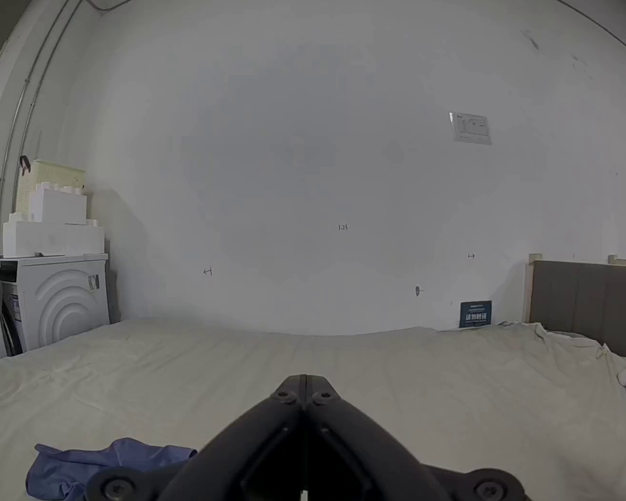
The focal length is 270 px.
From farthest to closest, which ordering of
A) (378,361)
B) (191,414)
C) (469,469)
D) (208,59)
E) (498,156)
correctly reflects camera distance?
(208,59) > (498,156) > (378,361) > (191,414) > (469,469)

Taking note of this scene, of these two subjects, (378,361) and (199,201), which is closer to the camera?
(378,361)

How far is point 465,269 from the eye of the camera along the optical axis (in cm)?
113.3

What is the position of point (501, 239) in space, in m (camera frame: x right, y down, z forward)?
(0.917, -0.058, 1.115)

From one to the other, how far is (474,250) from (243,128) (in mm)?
1248

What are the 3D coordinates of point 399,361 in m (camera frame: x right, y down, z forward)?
(0.276, 0.347, 0.784)

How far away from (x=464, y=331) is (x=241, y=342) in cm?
92.6

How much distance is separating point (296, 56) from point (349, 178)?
2.453ft

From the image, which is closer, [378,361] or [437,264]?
[378,361]

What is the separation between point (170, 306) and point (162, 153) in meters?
0.821

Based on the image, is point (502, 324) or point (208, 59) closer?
point (502, 324)

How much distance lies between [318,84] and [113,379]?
1459 mm

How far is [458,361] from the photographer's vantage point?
2.377 feet

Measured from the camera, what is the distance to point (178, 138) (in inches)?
49.54

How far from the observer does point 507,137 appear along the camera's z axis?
1106mm

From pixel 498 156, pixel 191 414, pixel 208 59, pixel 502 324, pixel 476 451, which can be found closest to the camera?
pixel 476 451

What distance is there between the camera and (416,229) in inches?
45.48

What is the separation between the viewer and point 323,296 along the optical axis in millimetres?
1186

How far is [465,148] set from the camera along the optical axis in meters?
1.133

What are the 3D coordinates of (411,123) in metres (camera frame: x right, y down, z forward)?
(0.474, -0.610, 1.156)

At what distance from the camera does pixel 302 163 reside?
1200 millimetres

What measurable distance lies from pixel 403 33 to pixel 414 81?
354 millimetres

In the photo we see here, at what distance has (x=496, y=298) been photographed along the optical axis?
1.115 m
